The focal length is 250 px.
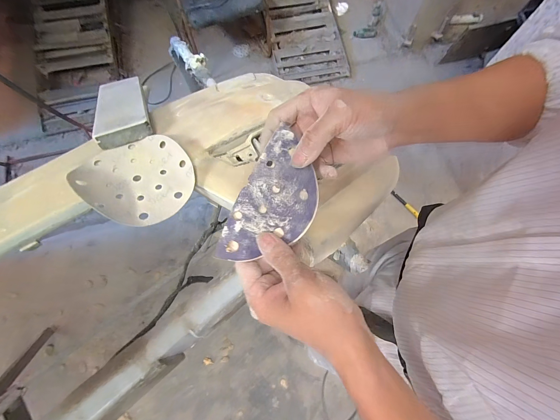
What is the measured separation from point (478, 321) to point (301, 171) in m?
0.203

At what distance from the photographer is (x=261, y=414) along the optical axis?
1.118 metres

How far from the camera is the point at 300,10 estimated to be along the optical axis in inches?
70.76

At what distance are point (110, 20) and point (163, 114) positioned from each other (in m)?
2.135

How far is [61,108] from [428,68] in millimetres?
2512

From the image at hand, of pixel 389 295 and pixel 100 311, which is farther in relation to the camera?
pixel 100 311

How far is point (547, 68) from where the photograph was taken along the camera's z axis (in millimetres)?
245

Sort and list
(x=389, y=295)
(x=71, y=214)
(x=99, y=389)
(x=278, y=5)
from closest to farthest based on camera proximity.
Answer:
(x=99, y=389)
(x=71, y=214)
(x=389, y=295)
(x=278, y=5)

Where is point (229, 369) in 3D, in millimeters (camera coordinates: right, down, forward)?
(-237, 752, 1173)

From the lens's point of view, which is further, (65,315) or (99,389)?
(65,315)

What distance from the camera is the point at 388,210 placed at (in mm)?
1431

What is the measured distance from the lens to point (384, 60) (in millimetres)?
1782

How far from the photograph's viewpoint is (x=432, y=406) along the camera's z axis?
296 mm

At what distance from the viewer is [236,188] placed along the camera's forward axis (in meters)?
0.344

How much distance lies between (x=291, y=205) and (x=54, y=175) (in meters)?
0.316

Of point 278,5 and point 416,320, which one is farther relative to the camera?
point 278,5

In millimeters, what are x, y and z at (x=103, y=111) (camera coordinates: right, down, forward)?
(-263, -146, 370)

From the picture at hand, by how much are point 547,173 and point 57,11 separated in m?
2.578

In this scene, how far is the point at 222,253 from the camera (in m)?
0.224

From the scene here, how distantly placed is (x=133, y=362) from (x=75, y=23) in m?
2.367

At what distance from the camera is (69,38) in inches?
65.18

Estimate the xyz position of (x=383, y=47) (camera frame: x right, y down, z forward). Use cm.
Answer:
(75.4, -118.3, 180.0)

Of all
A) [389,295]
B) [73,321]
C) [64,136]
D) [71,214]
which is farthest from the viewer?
[64,136]
